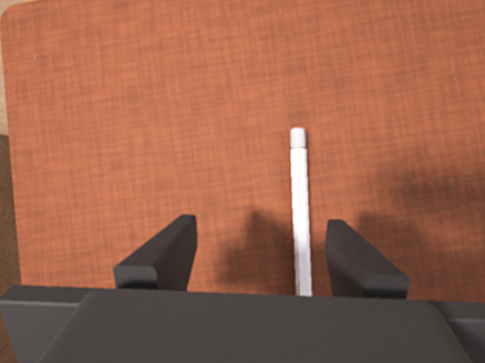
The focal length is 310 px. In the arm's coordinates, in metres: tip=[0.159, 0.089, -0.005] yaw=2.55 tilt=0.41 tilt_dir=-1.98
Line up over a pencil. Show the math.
Pencil: at (300, 211)
Going straight down, the gripper lands at: (268, 215)
Gap right in the picture ≈ 0.017 m
Gap up in the picture ≈ 0.003 m
Picture right, in the arm's axes = (cos(yaw), sin(yaw)) = (cos(2.55), sin(2.55)) = (-0.830, 0.558)
Picture up, in the arm's axes = (-sin(yaw), cos(yaw)) = (-0.558, -0.830)
Move = gap right × picture right + gap up × picture up = 0.017 × (-0.830, 0.558) + 0.003 × (-0.558, -0.830) = (-0.016, 0.007) m
Target = tip + move = (0.159, 0.089) + (-0.016, 0.007) = (0.143, 0.096) m
Distance to move = √((-0.016)² + 0.007²) = 0.017 m
Lined up before moving (within 0.02 m)? 0.017 < 0.02, so yes
